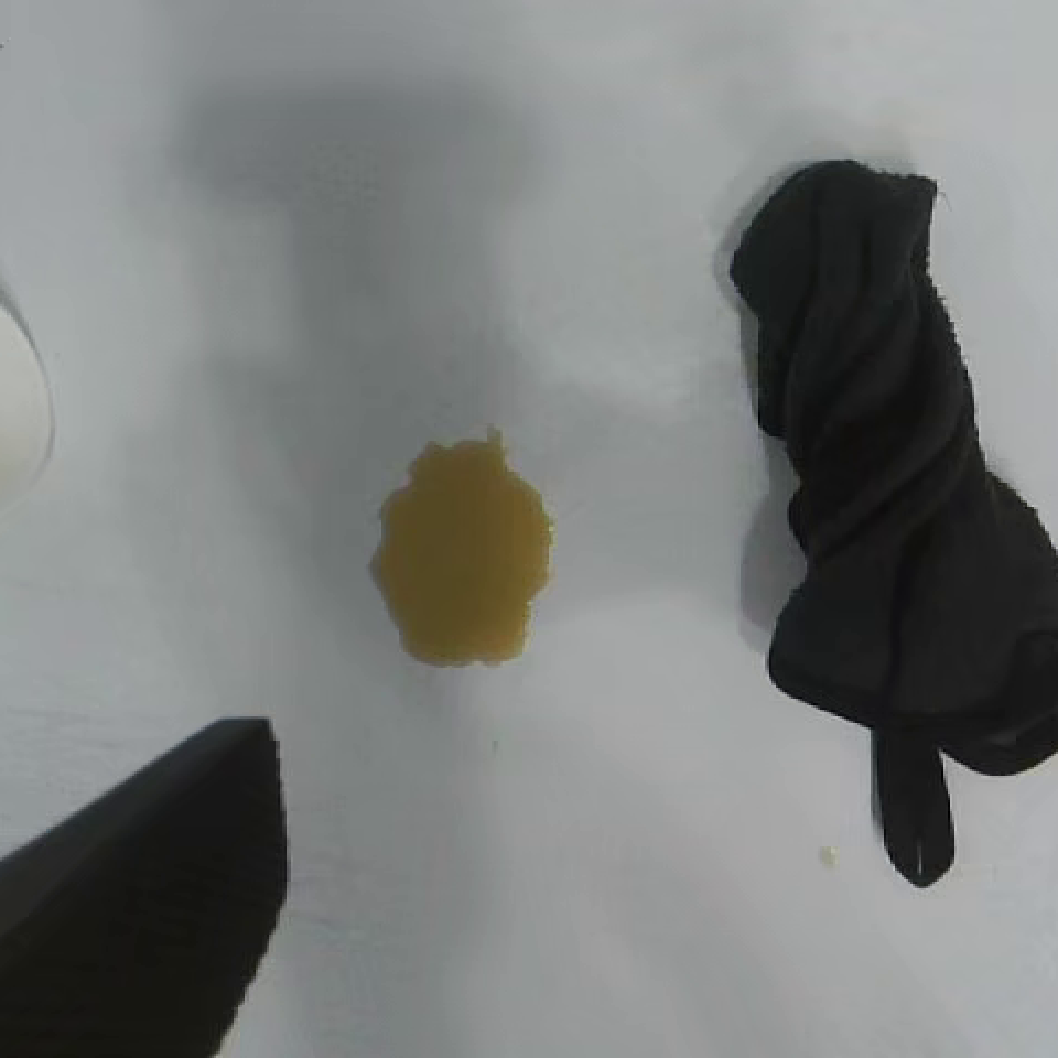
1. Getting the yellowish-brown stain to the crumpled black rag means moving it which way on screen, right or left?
right
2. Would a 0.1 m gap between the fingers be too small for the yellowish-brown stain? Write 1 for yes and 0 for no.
0
